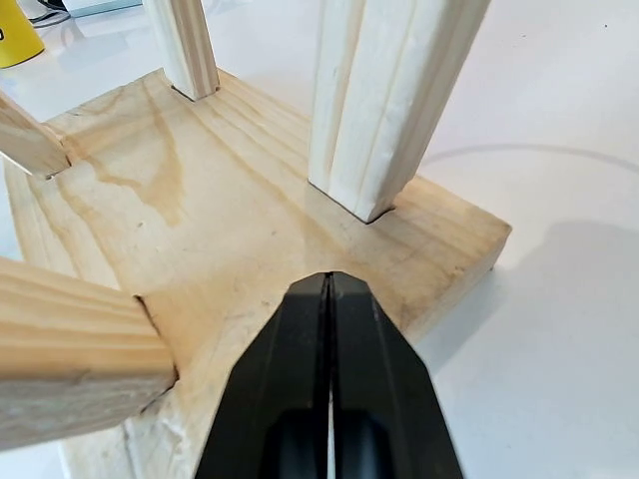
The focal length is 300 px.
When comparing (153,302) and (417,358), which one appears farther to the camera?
(153,302)

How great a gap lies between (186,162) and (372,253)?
11.1cm

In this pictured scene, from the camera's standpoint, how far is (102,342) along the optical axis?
0.079 meters

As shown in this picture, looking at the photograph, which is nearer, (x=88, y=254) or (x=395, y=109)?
(x=395, y=109)

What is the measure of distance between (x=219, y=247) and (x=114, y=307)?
0.131 feet

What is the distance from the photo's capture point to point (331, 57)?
0.097 meters

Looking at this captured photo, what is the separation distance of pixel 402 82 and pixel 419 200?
0.047 m

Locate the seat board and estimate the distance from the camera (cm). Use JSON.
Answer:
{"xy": [201, 201], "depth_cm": 13.8}

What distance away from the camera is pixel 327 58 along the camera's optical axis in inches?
3.88

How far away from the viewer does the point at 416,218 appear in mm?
118

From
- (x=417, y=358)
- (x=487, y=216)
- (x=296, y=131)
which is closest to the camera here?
(x=417, y=358)

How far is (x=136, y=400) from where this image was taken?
8.6 centimetres

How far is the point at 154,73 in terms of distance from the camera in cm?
21.5

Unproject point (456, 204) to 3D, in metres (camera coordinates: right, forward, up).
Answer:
(0.052, 0.121, 0.023)

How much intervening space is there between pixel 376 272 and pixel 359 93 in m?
0.058

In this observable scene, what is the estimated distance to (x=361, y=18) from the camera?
86 mm

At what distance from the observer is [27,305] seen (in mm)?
70

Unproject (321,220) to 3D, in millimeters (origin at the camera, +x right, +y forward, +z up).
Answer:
(-2, 123, 17)
